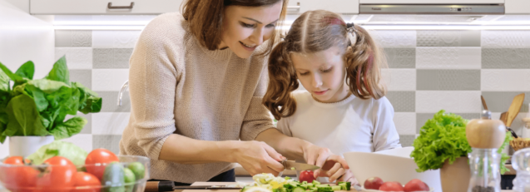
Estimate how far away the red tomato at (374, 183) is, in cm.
89.3
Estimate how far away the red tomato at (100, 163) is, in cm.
73.0
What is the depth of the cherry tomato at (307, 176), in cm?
125.4
